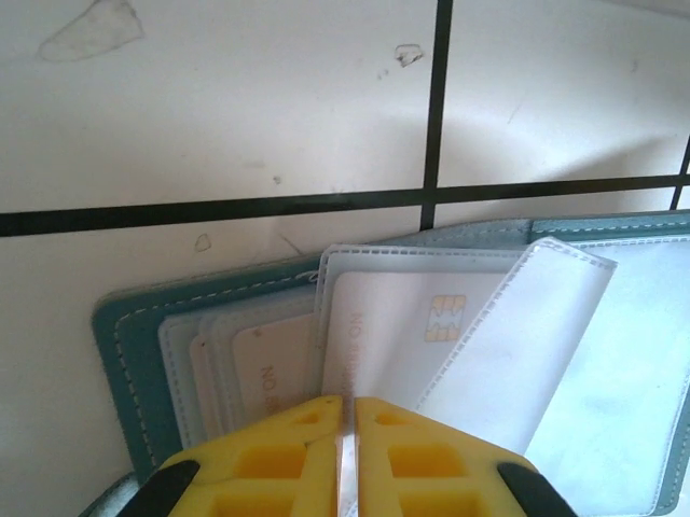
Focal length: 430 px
Operator: I'm teleoperating. How do I nudge the gripper in its own frame to get to the teal card holder at (x=129, y=355)? Give it in centimeters. Tell me briefly.
Robot: Should be 4.2 cm to the left, 2.1 cm up and 0.5 cm back.
Operator: What is the depth value of the gold chip at (x=444, y=319)? Give it in centimeters. Tell me briefly.
Robot: Approximately 10.2 cm.
Operator: To aim at the gold chip at (x=444, y=319), where should the TCP go, across and up or down? Give it in centimeters. Tell me briefly.
Robot: Just 2.3 cm to the right and 1.5 cm up.
